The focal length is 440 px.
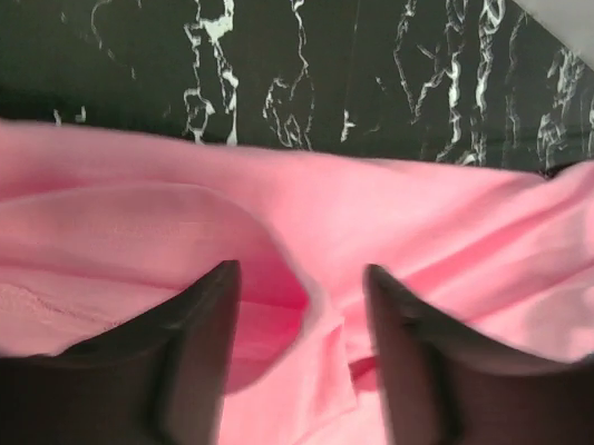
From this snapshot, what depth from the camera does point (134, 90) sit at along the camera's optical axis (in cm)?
16.1

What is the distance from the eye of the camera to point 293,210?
0.194 metres

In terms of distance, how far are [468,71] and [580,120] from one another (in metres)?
0.202

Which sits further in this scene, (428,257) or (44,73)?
(428,257)

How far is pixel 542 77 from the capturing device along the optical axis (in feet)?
1.176

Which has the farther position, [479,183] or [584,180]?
[584,180]

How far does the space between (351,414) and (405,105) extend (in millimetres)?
176

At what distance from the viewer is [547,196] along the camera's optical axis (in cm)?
33.7

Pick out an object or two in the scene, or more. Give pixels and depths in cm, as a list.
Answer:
- pink t-shirt [449, 238]: 26.6 cm

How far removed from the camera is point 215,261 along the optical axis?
0.173 m

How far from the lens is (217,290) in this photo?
4.55 inches

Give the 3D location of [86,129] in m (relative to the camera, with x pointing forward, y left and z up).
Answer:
(0.144, 0.070, 0.031)

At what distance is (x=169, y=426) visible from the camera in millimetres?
78

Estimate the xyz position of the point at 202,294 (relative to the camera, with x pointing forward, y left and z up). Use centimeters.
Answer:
(11.1, 2.4, -1.8)

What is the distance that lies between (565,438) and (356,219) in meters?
0.185

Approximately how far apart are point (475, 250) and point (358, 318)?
0.366 ft

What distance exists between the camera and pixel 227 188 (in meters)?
0.172

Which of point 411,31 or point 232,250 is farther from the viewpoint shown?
point 411,31
